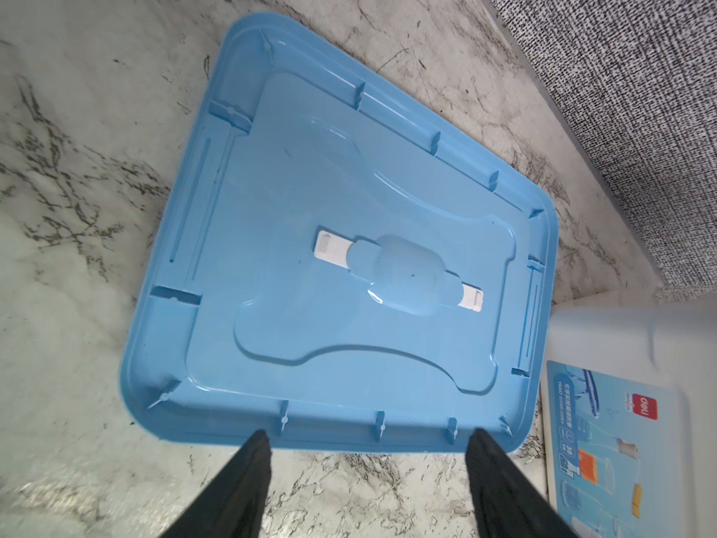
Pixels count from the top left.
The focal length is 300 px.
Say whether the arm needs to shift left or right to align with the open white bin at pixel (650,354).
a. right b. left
a
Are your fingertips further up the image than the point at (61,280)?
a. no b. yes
a
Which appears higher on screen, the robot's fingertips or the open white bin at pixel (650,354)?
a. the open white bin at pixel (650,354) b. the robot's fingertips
a
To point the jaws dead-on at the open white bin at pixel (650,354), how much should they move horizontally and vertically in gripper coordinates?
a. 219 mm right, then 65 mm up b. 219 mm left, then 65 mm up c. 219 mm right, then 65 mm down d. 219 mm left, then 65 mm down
c
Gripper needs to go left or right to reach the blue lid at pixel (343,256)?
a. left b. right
a
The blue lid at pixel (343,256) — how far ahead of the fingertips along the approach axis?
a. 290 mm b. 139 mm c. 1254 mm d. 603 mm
b
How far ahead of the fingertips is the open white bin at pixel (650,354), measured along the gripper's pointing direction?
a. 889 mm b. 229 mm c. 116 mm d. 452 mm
c
